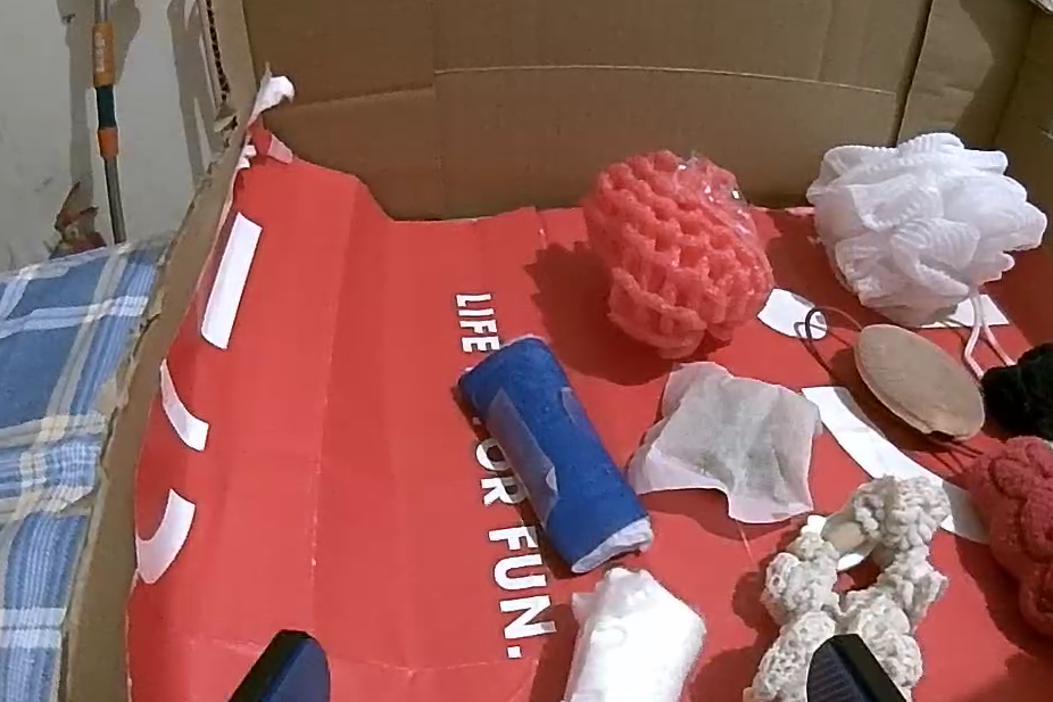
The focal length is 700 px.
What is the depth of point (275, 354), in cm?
18.9
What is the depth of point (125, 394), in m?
0.12
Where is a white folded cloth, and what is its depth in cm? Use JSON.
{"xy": [622, 696], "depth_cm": 13.7}
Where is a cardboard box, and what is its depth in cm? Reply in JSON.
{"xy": [628, 2], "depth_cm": 22.5}
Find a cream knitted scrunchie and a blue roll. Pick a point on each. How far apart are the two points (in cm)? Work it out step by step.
Cream knitted scrunchie: pixel (844, 605), depth: about 15.5 cm
Blue roll: pixel (554, 457), depth: about 18.6 cm
Gap in the image plane: about 7.7 cm
Depth gap = 18.6 - 15.5 = 3.1 cm
Total distance = sqrt(gap in the image plane^2 + depth gap^2) = sqrt(7.7^2 + 3.1^2) = 8.3 cm
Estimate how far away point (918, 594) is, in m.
0.16
